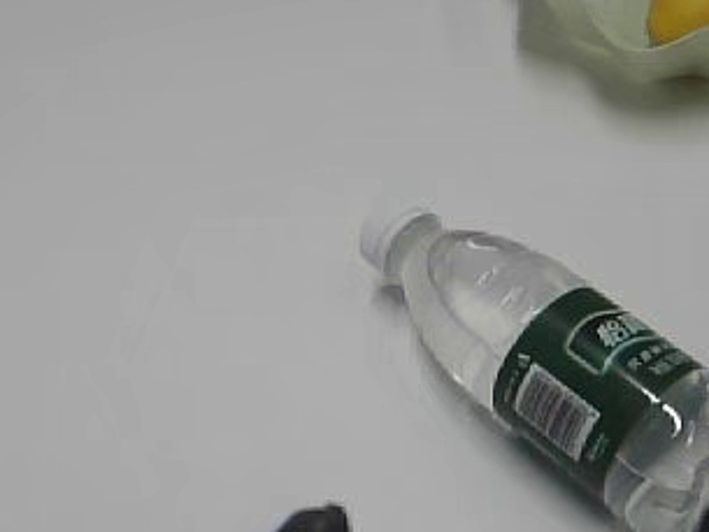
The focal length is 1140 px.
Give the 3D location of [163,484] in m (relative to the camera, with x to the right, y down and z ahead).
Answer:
(-0.068, 0.079, 0.423)

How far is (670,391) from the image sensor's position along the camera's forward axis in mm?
360

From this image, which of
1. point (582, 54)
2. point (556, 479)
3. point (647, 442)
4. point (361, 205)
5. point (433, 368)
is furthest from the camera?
point (582, 54)

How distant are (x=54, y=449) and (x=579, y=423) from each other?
196 mm

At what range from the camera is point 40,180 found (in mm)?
547

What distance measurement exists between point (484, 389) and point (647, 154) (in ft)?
0.582

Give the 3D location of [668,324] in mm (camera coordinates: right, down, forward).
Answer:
(126, 23, 451)

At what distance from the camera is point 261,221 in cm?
51.5

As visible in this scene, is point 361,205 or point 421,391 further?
point 361,205

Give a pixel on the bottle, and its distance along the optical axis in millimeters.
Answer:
(563, 370), 377 millimeters

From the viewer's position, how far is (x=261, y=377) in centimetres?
45.2

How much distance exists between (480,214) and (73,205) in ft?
0.598

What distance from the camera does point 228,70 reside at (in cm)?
59.6

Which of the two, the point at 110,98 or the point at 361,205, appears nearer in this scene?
the point at 361,205

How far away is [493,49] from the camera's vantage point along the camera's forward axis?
23.24 inches

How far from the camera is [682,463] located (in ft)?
1.169

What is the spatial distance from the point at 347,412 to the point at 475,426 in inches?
1.93

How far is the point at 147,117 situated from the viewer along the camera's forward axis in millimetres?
574
